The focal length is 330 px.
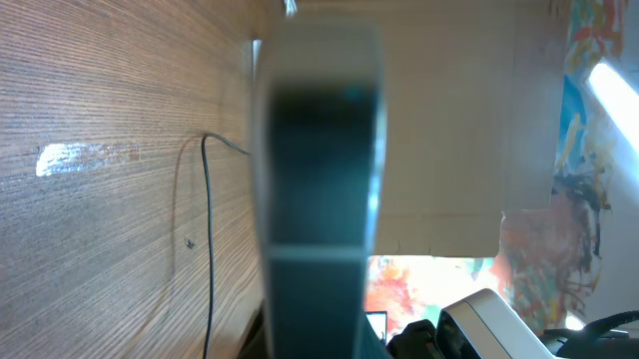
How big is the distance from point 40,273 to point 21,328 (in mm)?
28

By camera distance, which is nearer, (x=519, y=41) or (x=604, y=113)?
(x=519, y=41)

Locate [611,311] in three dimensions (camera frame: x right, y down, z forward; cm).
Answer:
(211.2, 95.1, 232.6)

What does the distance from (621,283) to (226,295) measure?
9.735 ft

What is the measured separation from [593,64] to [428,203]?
194.6cm

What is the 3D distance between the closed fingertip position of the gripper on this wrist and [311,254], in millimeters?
48

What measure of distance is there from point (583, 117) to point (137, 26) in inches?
103.71

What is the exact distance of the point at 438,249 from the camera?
3.305 ft

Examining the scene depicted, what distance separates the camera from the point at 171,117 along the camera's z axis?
314mm

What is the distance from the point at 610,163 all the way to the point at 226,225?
2.653 meters

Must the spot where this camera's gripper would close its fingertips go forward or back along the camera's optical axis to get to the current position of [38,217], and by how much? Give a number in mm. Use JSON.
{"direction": "forward", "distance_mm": 85}

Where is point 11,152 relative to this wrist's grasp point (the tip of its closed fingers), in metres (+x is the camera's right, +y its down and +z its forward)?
(-0.158, -0.048, 0.070)

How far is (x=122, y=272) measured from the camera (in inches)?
9.71

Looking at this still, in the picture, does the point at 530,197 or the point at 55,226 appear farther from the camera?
the point at 530,197

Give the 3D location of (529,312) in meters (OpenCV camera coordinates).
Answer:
(1.550, 0.978, 2.372)

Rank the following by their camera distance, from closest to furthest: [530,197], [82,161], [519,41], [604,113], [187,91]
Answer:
1. [82,161]
2. [187,91]
3. [519,41]
4. [530,197]
5. [604,113]

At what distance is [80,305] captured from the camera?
0.684ft

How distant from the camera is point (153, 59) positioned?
0.932 feet

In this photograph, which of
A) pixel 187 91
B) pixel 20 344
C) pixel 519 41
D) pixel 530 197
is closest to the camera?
pixel 20 344

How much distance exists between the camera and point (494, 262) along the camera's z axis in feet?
7.721

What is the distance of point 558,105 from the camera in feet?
2.981

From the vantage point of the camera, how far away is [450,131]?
92.2cm

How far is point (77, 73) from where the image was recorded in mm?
205

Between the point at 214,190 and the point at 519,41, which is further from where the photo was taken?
the point at 519,41

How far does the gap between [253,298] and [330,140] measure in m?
0.601

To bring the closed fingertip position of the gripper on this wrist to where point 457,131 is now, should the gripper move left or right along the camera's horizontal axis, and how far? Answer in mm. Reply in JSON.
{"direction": "right", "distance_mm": 393}

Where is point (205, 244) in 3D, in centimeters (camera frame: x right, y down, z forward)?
(-14.0, 7.8, 39.3)
